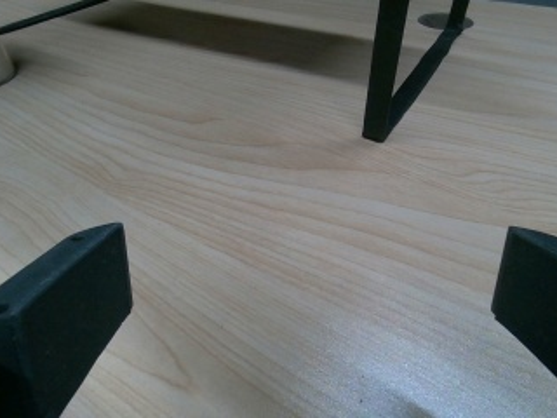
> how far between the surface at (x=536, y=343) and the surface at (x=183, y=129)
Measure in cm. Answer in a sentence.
The distance from the surface at (x=536, y=343) to the surface at (x=183, y=129) is 21 centimeters.
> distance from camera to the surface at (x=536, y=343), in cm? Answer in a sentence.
From the viewpoint of this photo, the surface at (x=536, y=343) is 8 centimeters away.
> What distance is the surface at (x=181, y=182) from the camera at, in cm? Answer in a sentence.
The camera's distance to the surface at (x=181, y=182) comes out to 20 centimeters.
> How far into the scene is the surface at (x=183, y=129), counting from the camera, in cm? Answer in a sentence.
Relative to the camera, the surface at (x=183, y=129) sits at a depth of 24 centimeters.
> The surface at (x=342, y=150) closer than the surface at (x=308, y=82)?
Yes
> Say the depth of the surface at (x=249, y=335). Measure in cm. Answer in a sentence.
The distance from the camera to the surface at (x=249, y=335) is 13 centimeters.
